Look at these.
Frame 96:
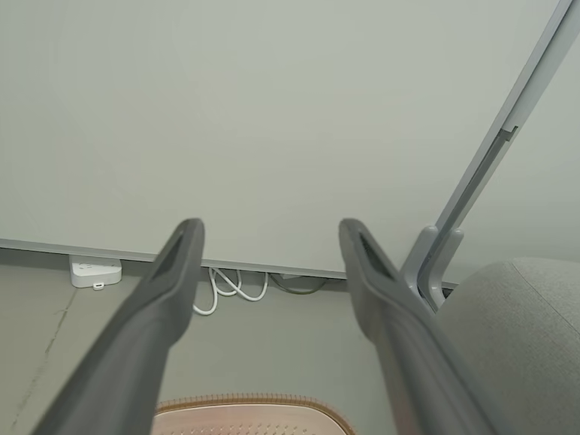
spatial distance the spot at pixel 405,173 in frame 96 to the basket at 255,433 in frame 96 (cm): 53.7
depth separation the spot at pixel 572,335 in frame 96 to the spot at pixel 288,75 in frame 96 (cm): 12.3
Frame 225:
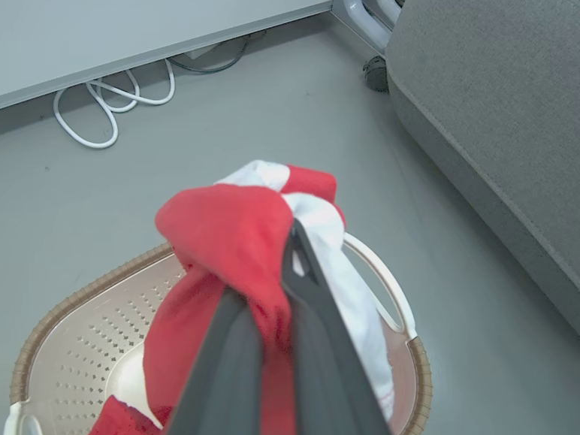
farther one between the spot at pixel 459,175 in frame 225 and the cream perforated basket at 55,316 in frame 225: spot at pixel 459,175 in frame 225
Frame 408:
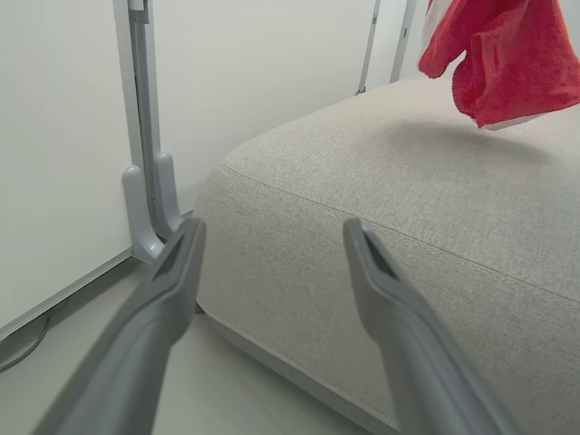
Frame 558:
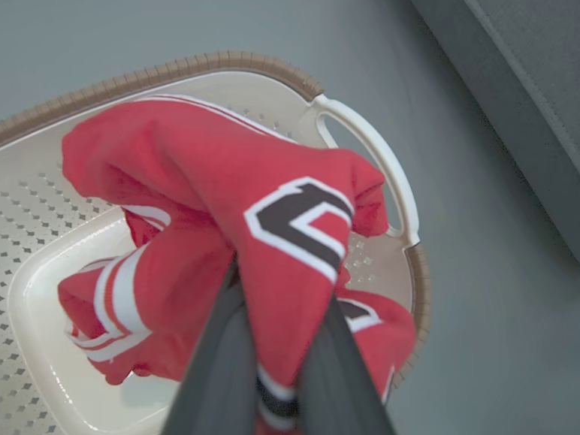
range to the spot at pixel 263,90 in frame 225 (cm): 64.4
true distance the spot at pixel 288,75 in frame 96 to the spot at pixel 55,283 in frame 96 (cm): 59.7
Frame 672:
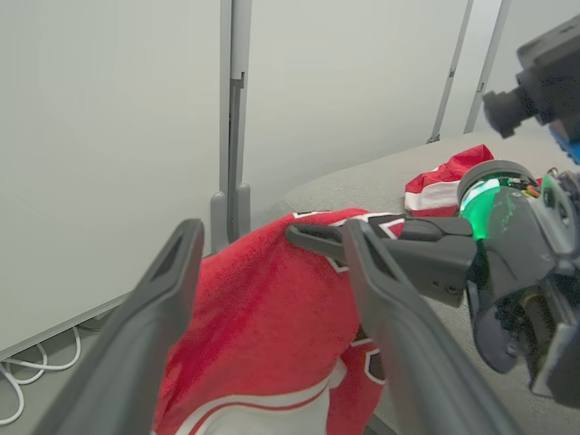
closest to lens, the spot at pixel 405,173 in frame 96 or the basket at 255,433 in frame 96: basket at 255,433 in frame 96
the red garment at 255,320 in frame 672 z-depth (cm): 18.9
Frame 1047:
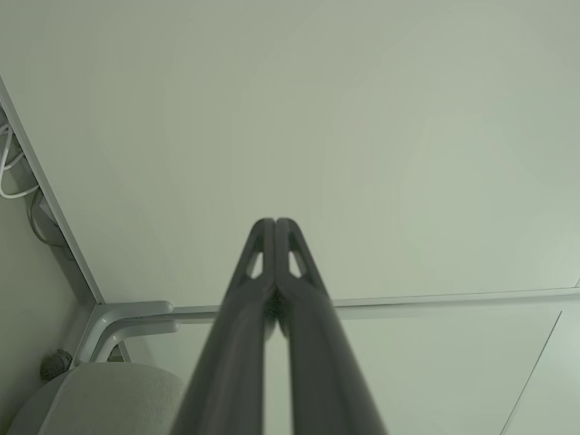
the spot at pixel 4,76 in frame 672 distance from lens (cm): 46.2
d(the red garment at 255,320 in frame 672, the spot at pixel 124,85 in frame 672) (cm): 53.8
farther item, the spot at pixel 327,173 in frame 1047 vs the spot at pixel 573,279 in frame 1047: spot at pixel 573,279 in frame 1047
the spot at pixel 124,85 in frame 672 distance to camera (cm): 58.2
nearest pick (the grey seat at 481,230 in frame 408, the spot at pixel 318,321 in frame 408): grey seat at 481,230 in frame 408
